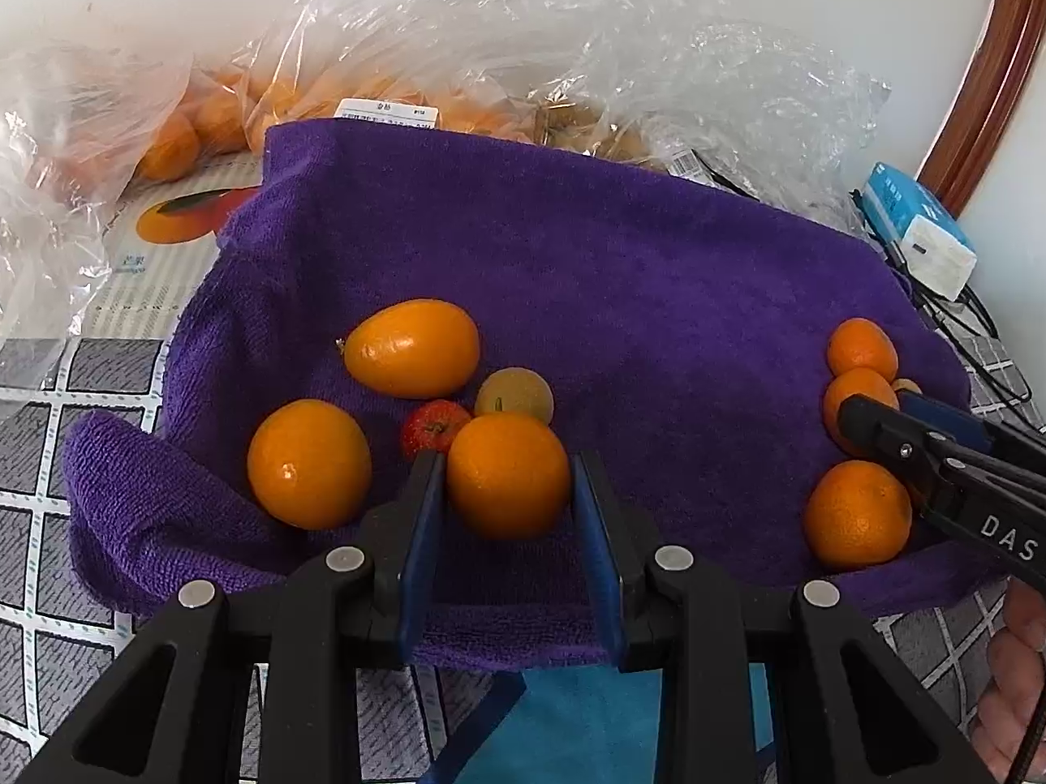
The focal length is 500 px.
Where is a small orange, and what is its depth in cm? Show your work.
Location: (508, 468)
Opposite edges: (446, 475), (569, 475)
Size in pixels = 569 - 446 = 123 px
True size ~ 2.8 cm
Distance = focal length * true size / size in pixels = 500 * 2.8 / 123 = 11.4 cm
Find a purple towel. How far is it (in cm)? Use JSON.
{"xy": [675, 310], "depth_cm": 21.7}
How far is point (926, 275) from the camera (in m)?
0.330
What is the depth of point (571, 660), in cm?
9.9
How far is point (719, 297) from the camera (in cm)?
23.2
